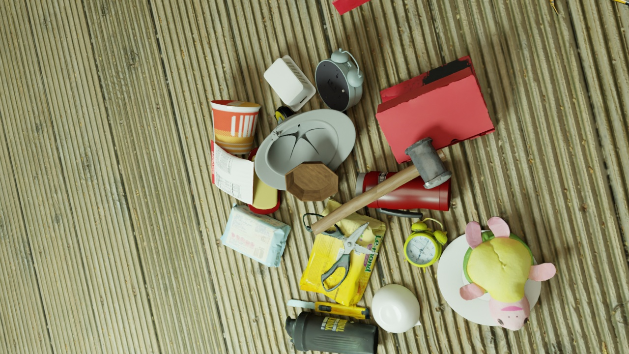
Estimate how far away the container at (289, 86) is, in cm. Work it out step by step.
Opposite edges: (273, 63), (305, 103)
Actual span parallel to the image plane ≈ 12.9 cm
Span in pixels = sqrt((305 - 273)^2 + (103 - 63)^2) = 51 px
Focal length ≈ 450 px
Distance from the camera = focal length * actual span / span in pixels = 450 * 12.9 / 51 = 113.8 cm
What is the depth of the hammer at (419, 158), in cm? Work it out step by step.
Opposite edges: (311, 226), (445, 158)
Actual span parallel to the image plane ≈ 32.0 cm
Span in pixels = sqrt((445 - 311)^2 + (226 - 158)^2) = 150 px
Distance from the camera = focal length * actual span / span in pixels = 450 * 32.0 / 150 = 96.0 cm
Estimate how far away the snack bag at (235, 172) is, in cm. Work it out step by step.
Opposite edges: (212, 141), (251, 204)
Actual span parallel to the image plane ≈ 18.5 cm
Span in pixels = sqrt((251 - 212)^2 + (204 - 141)^2) = 74 px
Distance from the camera = focal length * actual span / span in pixels = 450 * 18.5 / 74 = 112.5 cm
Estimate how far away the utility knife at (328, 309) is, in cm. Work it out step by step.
Opposite edges: (286, 303), (369, 314)
Actual span parallel to the image plane ≈ 21.2 cm
Span in pixels = sqrt((369 - 286)^2 + (314 - 303)^2) = 84 px
Distance from the camera = focal length * actual span / span in pixels = 450 * 21.2 / 84 = 113.6 cm
